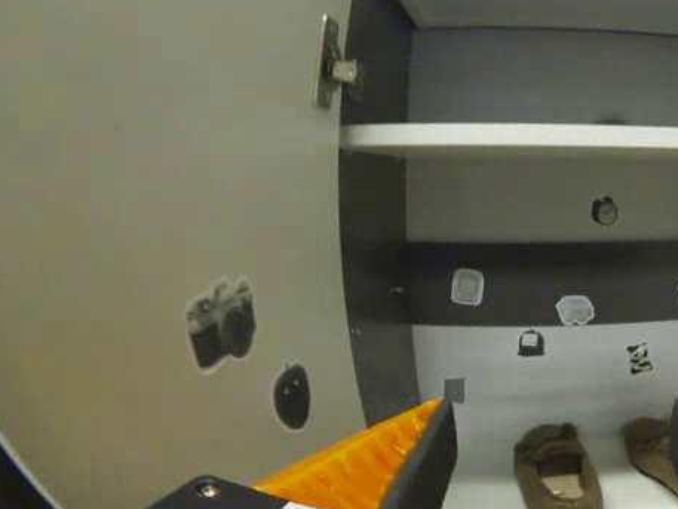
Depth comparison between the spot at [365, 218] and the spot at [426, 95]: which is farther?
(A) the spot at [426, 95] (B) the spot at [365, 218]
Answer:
A
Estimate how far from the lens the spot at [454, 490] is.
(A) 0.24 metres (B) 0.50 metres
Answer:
B
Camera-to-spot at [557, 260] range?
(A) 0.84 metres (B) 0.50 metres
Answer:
B
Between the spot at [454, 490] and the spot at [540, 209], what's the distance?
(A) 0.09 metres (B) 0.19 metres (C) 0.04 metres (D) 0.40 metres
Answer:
D
